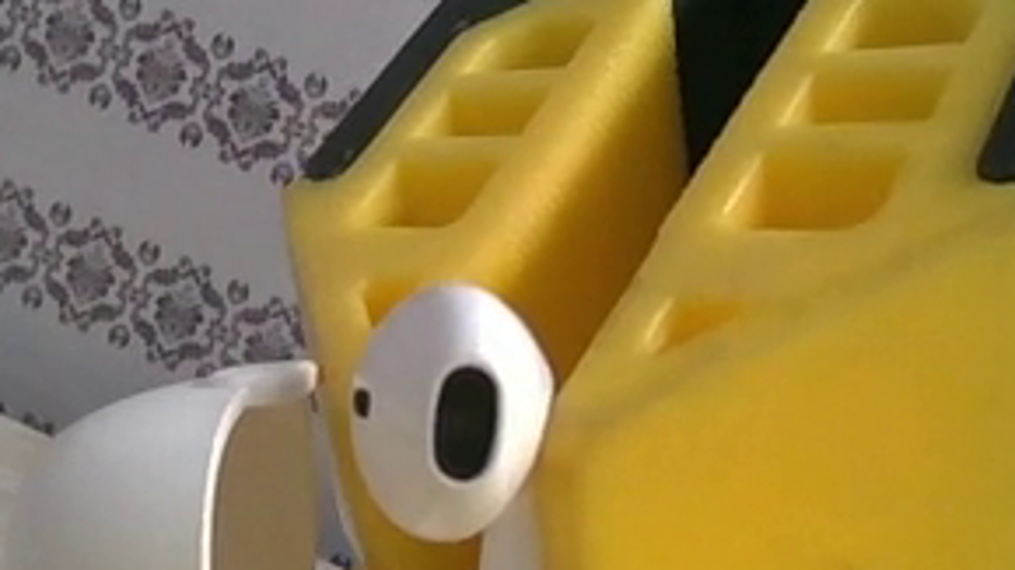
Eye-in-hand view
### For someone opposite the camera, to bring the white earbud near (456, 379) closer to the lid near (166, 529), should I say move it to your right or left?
right

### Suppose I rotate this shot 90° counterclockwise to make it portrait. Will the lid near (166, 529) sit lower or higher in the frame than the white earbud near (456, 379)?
lower

